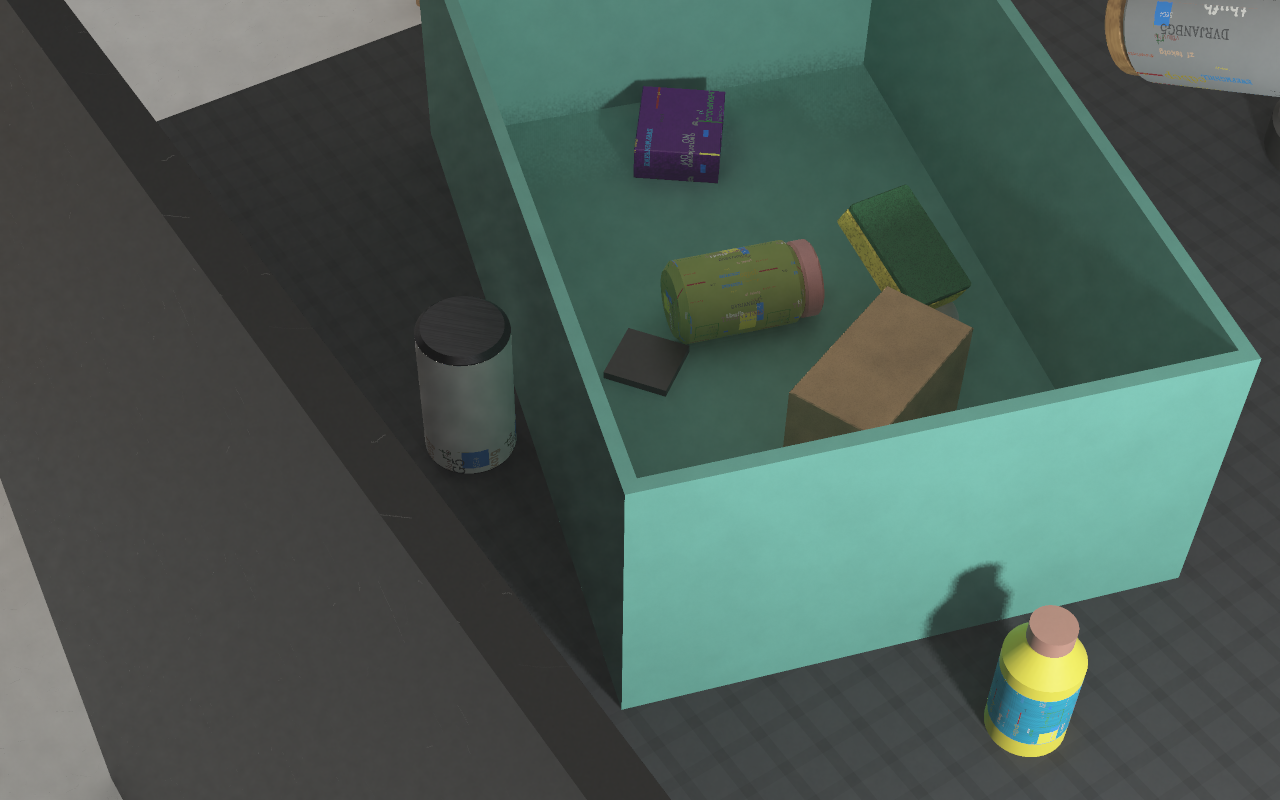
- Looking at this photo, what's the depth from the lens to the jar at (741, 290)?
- I'd estimate 1.40 m.
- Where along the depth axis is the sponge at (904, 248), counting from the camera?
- The depth is 1.39 m.
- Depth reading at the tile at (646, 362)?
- It's 1.42 m away.
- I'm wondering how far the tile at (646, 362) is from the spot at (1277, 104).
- They're about 0.61 m apart.
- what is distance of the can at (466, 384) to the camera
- 1.28 m or so.
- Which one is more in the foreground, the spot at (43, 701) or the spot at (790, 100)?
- The spot at (790, 100).
